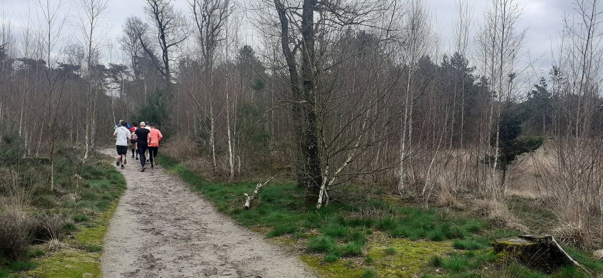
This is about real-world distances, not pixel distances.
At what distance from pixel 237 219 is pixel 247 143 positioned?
5423 mm

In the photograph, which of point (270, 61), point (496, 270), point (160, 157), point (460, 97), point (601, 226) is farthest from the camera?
point (160, 157)

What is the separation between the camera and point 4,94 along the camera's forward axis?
13297 millimetres

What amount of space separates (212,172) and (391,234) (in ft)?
24.7

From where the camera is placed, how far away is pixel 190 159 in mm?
14906

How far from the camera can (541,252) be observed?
4594 millimetres

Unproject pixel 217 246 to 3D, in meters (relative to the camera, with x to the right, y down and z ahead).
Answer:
(-1.43, 1.84, 6.06)

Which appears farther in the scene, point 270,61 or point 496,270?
point 270,61

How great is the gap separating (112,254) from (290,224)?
10.0ft

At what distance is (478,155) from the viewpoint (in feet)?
36.0

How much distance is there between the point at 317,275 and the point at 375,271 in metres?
0.77

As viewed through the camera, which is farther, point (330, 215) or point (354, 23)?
point (354, 23)

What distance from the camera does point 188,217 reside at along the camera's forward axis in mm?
8172

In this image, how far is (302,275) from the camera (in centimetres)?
474

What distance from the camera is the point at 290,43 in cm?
826

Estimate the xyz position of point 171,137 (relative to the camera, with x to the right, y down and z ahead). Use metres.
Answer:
(-7.53, -0.10, 20.55)

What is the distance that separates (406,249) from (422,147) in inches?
178

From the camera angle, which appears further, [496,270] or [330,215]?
[330,215]

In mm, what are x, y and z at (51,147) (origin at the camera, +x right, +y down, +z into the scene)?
(-5550, 184, 7871)

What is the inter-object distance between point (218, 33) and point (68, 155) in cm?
672

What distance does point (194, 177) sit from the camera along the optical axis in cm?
1234

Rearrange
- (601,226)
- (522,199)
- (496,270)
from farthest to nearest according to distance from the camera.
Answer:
(522,199)
(601,226)
(496,270)

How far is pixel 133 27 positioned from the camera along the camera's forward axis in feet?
104
